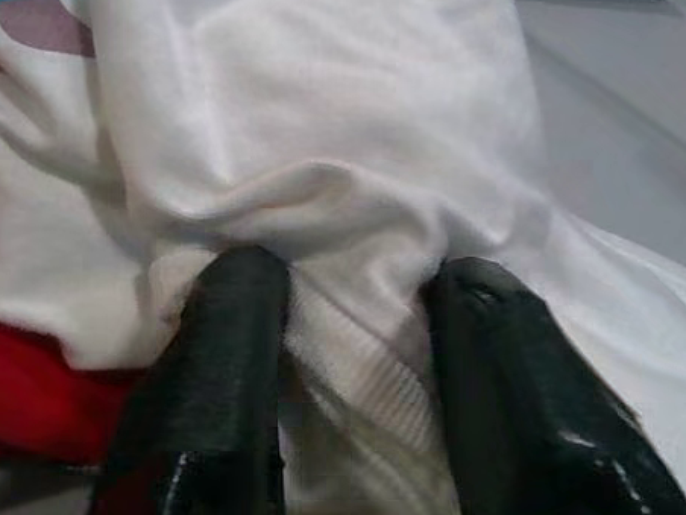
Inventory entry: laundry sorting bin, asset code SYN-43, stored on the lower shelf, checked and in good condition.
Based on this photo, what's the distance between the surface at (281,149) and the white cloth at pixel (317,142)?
6mm.
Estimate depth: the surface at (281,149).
101mm.
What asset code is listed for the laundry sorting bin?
The laundry sorting bin's asset code is SYN-43.
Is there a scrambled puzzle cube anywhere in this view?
No, there isn't one.
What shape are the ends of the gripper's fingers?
Rounded, blunt tips
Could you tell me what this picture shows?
Two black gripper fingers are pressed against crumpled white fabric, with some red material at the left and a pale grey surface at the upper right.
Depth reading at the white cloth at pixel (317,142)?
102mm.
